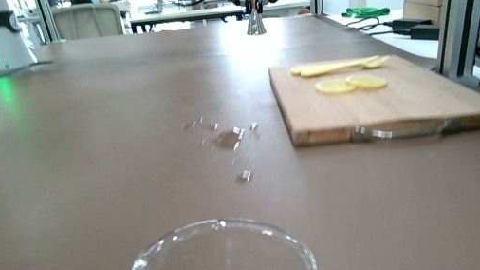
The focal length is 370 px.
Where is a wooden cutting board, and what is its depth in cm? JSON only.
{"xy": [405, 106], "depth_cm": 42.7}
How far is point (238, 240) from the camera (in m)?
0.139
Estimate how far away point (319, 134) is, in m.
0.387
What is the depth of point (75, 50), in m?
1.276
